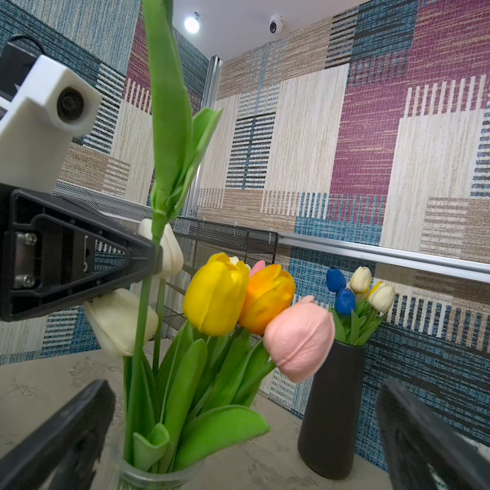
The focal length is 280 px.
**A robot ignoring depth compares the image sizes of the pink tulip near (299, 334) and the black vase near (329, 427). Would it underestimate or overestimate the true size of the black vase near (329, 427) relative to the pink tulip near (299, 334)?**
underestimate

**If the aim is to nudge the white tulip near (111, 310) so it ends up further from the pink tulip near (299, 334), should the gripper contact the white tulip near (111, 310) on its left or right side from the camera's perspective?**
right

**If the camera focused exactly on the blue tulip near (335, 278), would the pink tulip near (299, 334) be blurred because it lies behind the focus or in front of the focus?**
in front of the focus

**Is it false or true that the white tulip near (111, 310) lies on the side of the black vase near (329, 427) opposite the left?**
false

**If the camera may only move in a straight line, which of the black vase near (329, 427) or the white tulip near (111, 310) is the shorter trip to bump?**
the white tulip

